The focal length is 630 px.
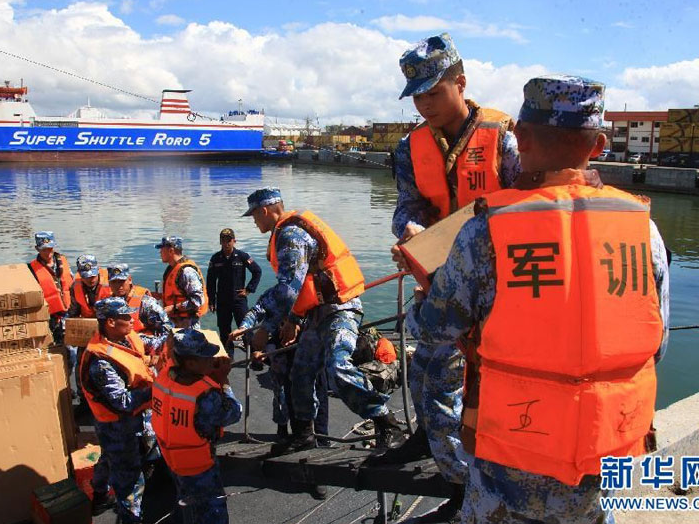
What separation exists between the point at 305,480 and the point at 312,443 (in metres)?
0.63

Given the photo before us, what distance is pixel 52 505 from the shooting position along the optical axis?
413cm

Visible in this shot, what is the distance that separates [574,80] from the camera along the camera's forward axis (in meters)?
1.92

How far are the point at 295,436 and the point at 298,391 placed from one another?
0.32 metres

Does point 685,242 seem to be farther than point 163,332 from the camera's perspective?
Yes

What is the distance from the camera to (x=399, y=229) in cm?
325

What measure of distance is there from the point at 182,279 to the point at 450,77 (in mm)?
5241

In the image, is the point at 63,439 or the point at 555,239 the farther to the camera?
the point at 63,439

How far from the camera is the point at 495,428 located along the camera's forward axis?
1907 mm

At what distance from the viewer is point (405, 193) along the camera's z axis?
333 cm

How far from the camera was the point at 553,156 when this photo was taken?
6.30ft

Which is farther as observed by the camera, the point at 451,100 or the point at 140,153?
the point at 140,153

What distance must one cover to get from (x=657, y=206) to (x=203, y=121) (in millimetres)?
49242

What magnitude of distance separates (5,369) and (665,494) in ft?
14.8

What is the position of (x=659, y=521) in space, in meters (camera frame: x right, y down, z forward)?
(1.82, 1.52, 3.70)

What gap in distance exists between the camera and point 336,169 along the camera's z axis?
66.6 metres

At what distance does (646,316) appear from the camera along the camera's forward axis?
1828 mm

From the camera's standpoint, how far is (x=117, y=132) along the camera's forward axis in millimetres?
64126

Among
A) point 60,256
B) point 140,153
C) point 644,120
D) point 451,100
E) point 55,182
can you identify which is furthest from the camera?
point 140,153

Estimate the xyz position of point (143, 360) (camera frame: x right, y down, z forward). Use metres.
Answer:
(-1.65, 0.79, 4.97)

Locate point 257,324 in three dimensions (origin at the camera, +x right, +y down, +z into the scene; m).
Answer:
(-0.69, 0.47, 4.68)

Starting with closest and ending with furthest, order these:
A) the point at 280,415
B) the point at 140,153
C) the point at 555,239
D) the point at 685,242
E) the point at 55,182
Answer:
the point at 555,239 < the point at 280,415 < the point at 685,242 < the point at 55,182 < the point at 140,153

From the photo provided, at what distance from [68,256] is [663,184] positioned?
35.5m
